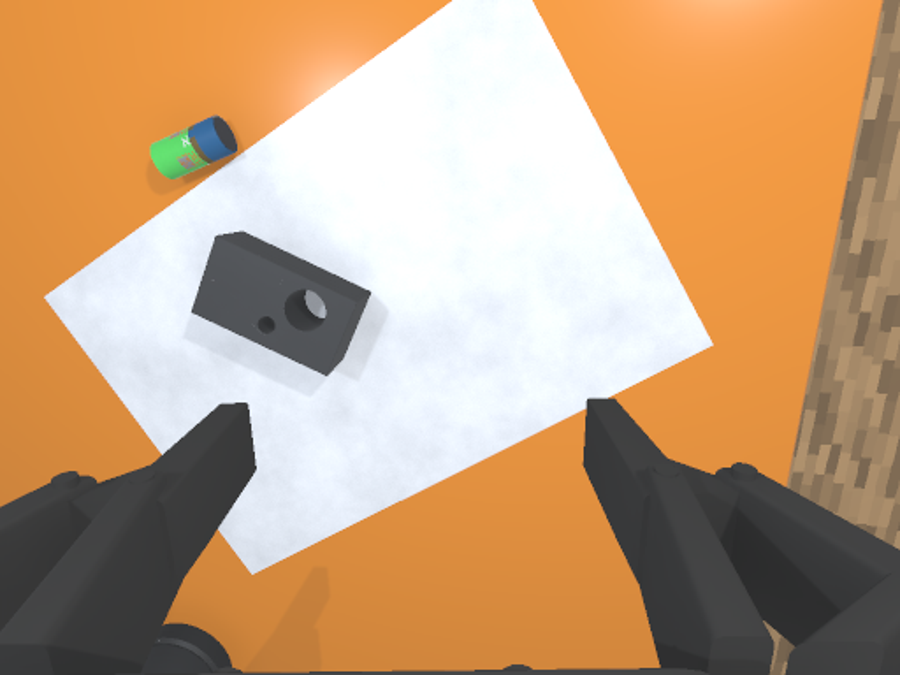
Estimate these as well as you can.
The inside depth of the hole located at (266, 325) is 2.1 cm.
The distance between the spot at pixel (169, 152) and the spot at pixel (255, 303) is 11.4 cm.
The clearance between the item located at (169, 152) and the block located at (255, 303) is 4.8 cm.
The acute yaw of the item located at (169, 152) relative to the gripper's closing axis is 20 degrees.
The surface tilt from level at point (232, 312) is 0 degrees.
